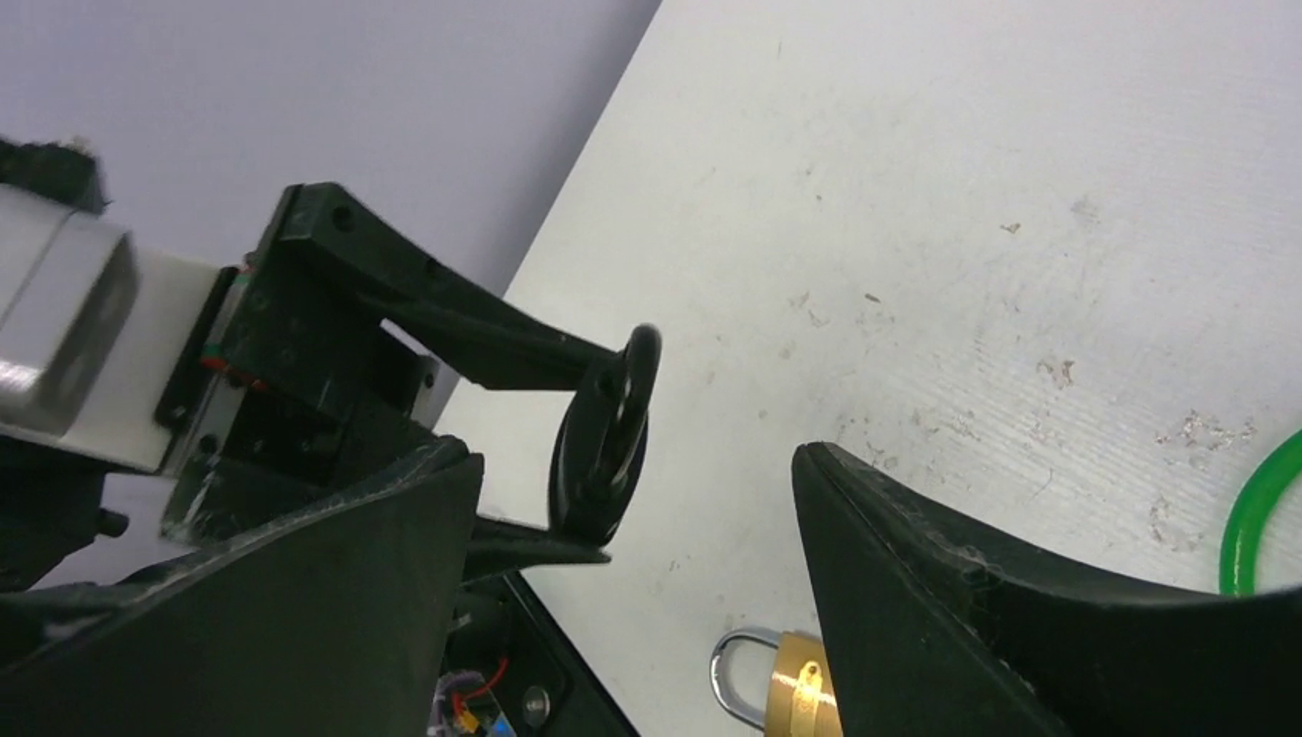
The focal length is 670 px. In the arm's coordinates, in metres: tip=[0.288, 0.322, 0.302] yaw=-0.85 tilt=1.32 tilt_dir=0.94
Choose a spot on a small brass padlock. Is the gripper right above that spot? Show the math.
Small brass padlock: at (802, 694)
Where the gripper would land: (987, 553)
Error right in the image ≈ -0.111 m
Error up in the image ≈ -0.074 m
Image right, in the arm's axes = (cos(yaw), sin(yaw)) = (cos(-0.85), sin(-0.85)) = (0.660, -0.751)
Image up, in the arm's axes = (-sin(yaw), cos(yaw)) = (0.751, 0.660)
Move = error right × image right + error up × image up = -0.111 × (0.660, -0.751) + (-0.074) × (0.751, 0.660) = (-0.129, 0.035) m
Target = tip + move = (0.288, 0.322) + (-0.129, 0.035) = (0.159, 0.357) m
Length of the move = √((-0.129)² + 0.035²) = 0.134 m
Lined up (within 0.02 m)? 0.134 ≥ 0.02, so no
